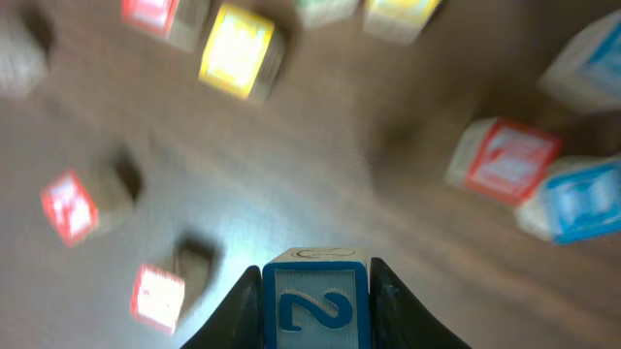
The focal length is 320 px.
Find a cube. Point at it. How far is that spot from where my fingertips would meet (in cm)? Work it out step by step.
Where the fingertips would meet: at (307, 288), depth: about 9.5 cm
Cube: at (315, 285), depth: about 8.1 cm
Forward = object depth - fingertip depth = 8.1 - 9.5 = -1.4 cm
Right of the fingertips: about 0.2 cm
Down from the fingertips: about -0.6 cm
Distance = sqrt(forward^2 + right^2 + down^2) = sqrt((-1.4)^2 + 0.2^2 + (-0.6)^2) = 1.5 cm
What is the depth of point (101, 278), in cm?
21.9
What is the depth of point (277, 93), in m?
0.187
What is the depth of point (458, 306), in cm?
18.3
